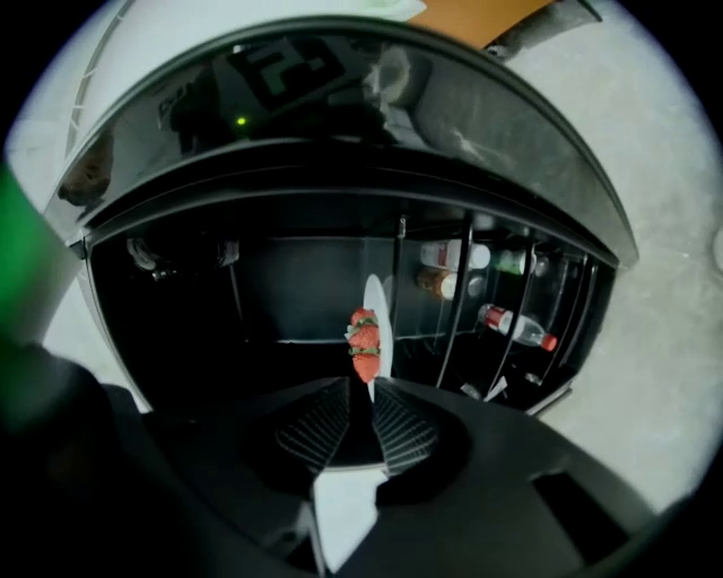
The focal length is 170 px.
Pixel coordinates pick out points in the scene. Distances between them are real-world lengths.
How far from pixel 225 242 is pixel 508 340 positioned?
49.2cm

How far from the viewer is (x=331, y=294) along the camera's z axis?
1.290ft

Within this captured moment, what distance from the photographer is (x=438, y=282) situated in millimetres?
325

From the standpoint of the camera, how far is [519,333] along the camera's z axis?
32.9 cm

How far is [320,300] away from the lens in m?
0.395

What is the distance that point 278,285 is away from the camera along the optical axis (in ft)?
1.231

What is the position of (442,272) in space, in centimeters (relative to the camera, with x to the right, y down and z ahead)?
(16.2, -3.3, 32.9)

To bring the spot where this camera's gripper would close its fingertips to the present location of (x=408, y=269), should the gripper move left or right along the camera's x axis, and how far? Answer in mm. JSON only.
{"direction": "right", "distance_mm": 118}

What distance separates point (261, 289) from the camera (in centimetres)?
37.4

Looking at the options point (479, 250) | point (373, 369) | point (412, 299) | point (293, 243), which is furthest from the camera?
point (412, 299)

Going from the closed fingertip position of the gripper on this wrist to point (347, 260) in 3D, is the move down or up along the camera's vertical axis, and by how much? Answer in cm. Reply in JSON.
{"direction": "up", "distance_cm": 11.6}

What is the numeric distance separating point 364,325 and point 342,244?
0.739ft

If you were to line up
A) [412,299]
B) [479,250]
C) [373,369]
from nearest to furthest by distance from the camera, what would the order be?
[373,369], [479,250], [412,299]

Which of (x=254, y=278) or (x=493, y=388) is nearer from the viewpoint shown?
(x=493, y=388)

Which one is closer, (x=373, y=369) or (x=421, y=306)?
(x=373, y=369)

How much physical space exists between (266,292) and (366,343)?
31.0 centimetres

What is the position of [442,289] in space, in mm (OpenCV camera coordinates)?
(158, 1, 321)

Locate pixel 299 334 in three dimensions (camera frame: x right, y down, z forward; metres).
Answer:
(-0.161, 0.118, 0.415)

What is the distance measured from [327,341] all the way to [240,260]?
0.965 ft

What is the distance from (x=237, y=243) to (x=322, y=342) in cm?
30.2

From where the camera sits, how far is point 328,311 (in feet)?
1.329

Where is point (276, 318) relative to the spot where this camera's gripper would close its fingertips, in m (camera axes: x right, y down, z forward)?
(-0.211, 0.022, 0.291)

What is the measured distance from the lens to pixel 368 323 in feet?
0.623

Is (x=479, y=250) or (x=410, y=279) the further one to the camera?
(x=410, y=279)

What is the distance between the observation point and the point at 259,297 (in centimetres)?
37.9

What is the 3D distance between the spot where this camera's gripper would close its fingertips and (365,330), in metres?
0.081

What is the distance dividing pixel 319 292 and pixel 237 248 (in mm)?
196
